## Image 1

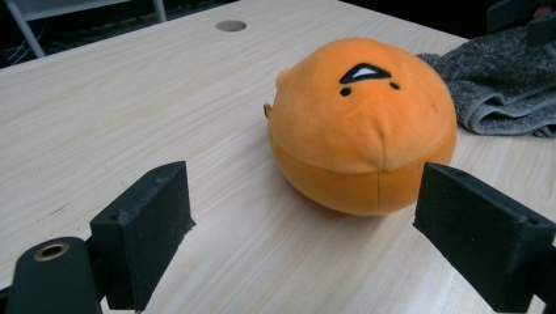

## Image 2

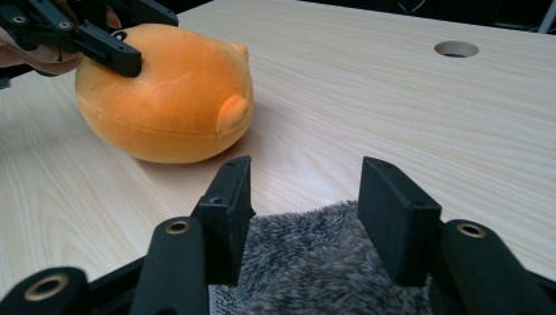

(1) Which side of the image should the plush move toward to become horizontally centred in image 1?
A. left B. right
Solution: A. left
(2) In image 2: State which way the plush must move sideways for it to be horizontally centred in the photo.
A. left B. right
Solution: B. right
